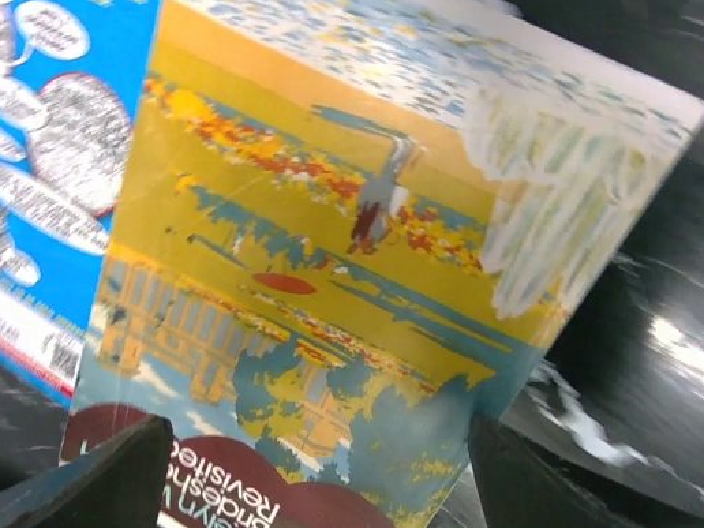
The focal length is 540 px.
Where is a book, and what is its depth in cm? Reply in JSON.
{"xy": [385, 182], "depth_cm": 12.8}
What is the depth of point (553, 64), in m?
0.115
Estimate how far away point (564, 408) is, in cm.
16.1
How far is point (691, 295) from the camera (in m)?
0.138
